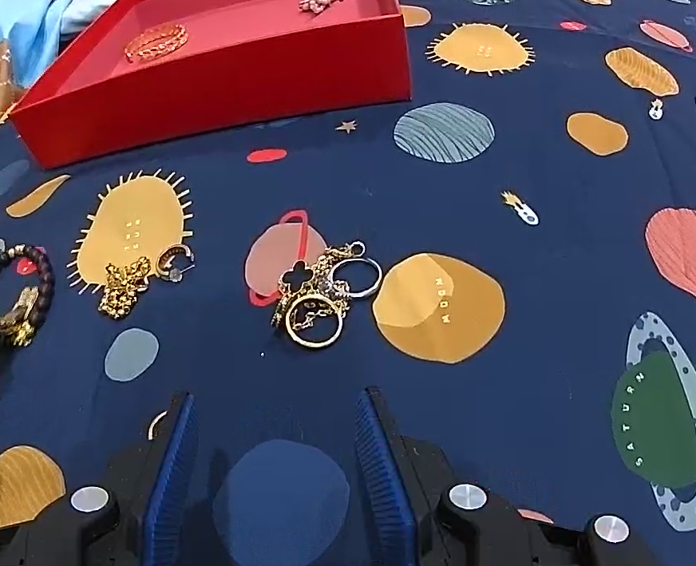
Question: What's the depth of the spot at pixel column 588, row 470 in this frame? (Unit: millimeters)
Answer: 130

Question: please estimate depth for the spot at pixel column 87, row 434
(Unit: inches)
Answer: 6.2

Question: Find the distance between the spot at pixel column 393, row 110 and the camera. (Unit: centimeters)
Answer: 25.0

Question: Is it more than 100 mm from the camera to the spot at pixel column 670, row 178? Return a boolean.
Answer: true

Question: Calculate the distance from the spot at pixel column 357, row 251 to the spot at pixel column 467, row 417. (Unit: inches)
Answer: 3.1

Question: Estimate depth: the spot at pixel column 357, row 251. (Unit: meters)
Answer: 0.195

